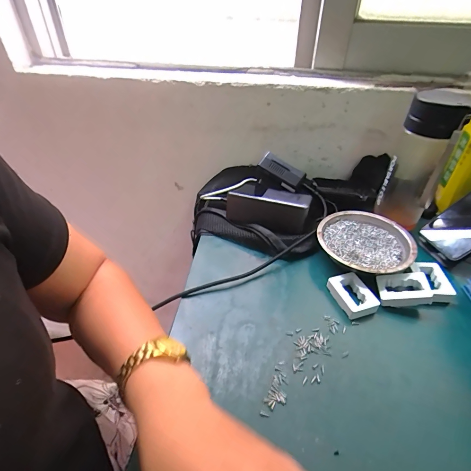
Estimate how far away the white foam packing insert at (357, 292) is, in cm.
38.7
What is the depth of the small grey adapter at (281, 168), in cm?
49.6
